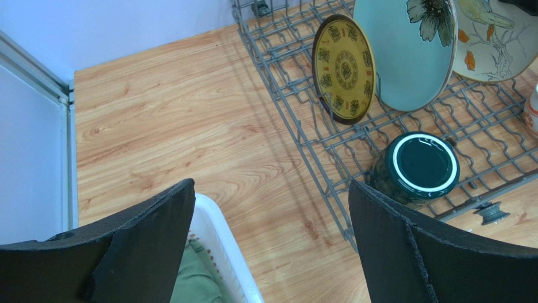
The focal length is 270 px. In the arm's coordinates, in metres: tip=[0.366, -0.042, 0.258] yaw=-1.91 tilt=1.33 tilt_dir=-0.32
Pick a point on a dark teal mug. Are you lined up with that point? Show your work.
Dark teal mug: pixel (413, 173)
Spot straight below the gripper: (289, 247)
Offset right in the image ≈ 0.145 m
Offset up in the image ≈ 0.067 m
Image right, in the arm's axes = (cos(yaw), sin(yaw)) = (cos(-1.91), sin(-1.91)) = (-0.333, -0.943)
Image up, in the arm's axes = (-sin(yaw), cos(yaw)) = (0.943, -0.333)
Move = offset right * image right + offset up * image up = 0.145 * (-0.333, -0.943) + 0.067 * (0.943, -0.333) = (0.015, -0.159) m
Target = tip + move = (0.366, -0.042) + (0.015, -0.159) = (0.381, -0.201) m
Distance to move = sqrt(0.015^2 + (-0.159)^2) = 0.160 m
Lined up (within 0.02 m)? 0.160 >= 0.02, so no
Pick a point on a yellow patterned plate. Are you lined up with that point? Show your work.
Yellow patterned plate: pixel (342, 57)
Spot straight below the gripper: (289, 247)
Offset right in the image ≈ 0.085 m
Offset up in the image ≈ 0.248 m
Image right, in the arm's axes = (cos(yaw), sin(yaw)) = (cos(-1.91), sin(-1.91)) = (-0.333, -0.943)
Image up, in the arm's axes = (-sin(yaw), cos(yaw)) = (0.943, -0.333)
Move = offset right * image right + offset up * image up = 0.085 * (-0.333, -0.943) + 0.248 * (0.943, -0.333) = (0.206, -0.163) m
Target = tip + move = (0.366, -0.042) + (0.206, -0.163) = (0.572, -0.205) m
Distance to move = sqrt(0.206^2 + (-0.163)^2) = 0.263 m
Lined up (within 0.02 m)? 0.263 >= 0.02, so no
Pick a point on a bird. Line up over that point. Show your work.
Bird: pixel (475, 13)
Spot straight below the gripper: (289, 247)
Offset right in the image ≈ 0.260 m
Offset up in the image ≈ 0.281 m
Image right, in the arm's axes = (cos(yaw), sin(yaw)) = (cos(-1.91), sin(-1.91)) = (-0.333, -0.943)
Image up, in the arm's axes = (-sin(yaw), cos(yaw)) = (0.943, -0.333)
Move = offset right * image right + offset up * image up = 0.260 * (-0.333, -0.943) + 0.281 * (0.943, -0.333) = (0.178, -0.339) m
Target = tip + move = (0.366, -0.042) + (0.178, -0.339) = (0.544, -0.381) m
Distance to move = sqrt(0.178^2 + (-0.339)^2) = 0.383 m
Lined up before moving (within 0.02 m)? 0.383 >= 0.02, so no
